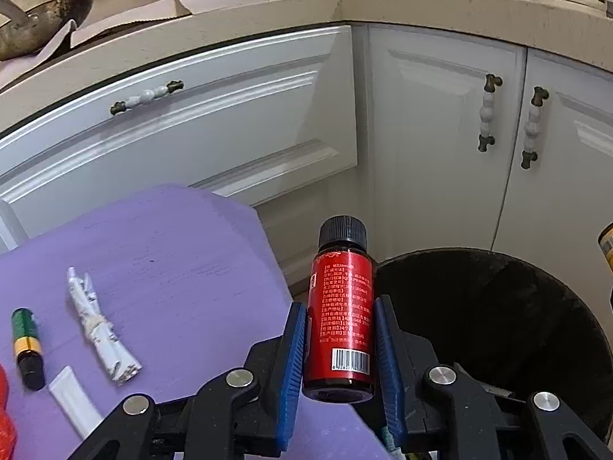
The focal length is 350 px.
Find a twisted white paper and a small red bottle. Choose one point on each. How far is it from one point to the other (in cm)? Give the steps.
Twisted white paper: pixel (101, 335), depth ~ 17.5 cm
Small red bottle: pixel (342, 315), depth ~ 10.8 cm
Offset across the image ~ 15.9 cm
Depth offset = 17.5 - 10.8 = 6.7 cm
Distance = sqrt(offset across the image**2 + depth offset**2) = sqrt(15.9**2 + 6.7**2) = 17.3 cm
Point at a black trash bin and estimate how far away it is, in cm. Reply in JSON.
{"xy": [549, 299], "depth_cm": 29.7}
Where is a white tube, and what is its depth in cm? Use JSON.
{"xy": [73, 400], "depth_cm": 14.0}
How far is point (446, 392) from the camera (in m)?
0.070
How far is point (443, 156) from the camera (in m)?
0.583
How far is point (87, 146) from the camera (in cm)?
42.3
